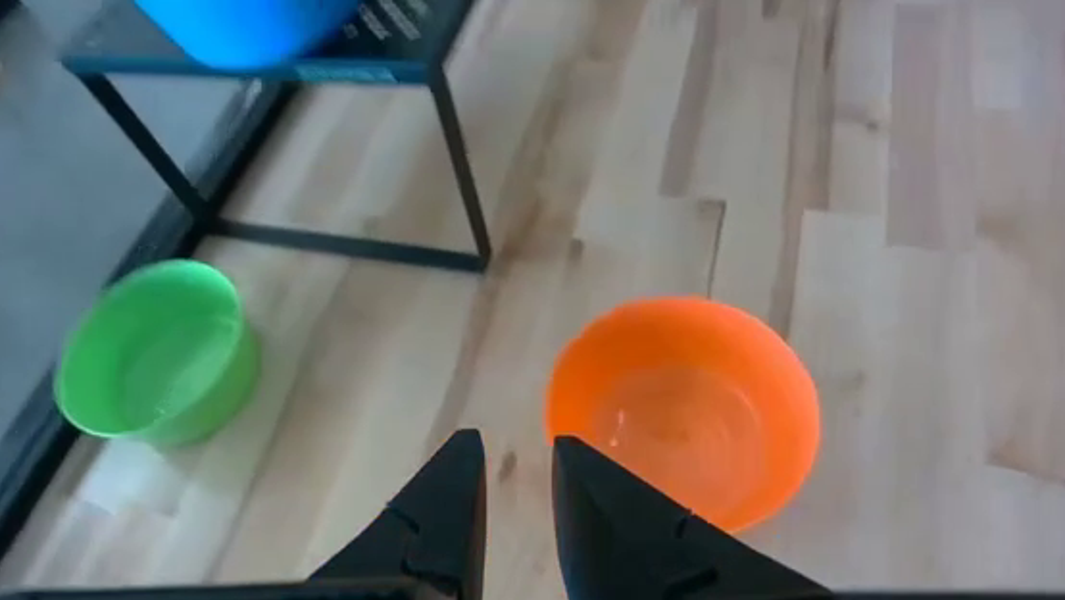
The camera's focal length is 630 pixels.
Question: With the camera turning rightward, would whatever is at the centre of the current view leave the shot earlier or later than the large blue plastic bowl at [241, 35]?
Answer: Later

Question: To set a sponge in the same half of the image as the green bowl at [160, 364], should the robot put it in the right or left half?
Answer: Left

